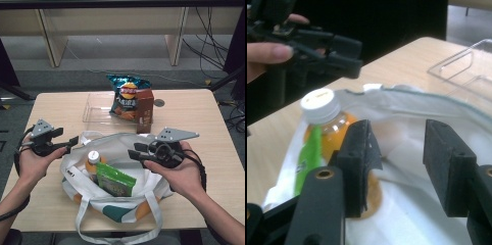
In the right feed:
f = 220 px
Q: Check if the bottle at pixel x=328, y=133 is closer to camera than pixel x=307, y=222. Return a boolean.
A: false
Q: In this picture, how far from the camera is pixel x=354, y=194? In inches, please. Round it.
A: roughly 3 in
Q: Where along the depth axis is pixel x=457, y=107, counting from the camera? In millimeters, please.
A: roughly 189 mm
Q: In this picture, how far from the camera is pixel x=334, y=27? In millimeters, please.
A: roughly 1263 mm
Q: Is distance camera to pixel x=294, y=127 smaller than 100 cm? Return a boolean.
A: true
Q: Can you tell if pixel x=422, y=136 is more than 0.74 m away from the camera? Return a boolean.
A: false
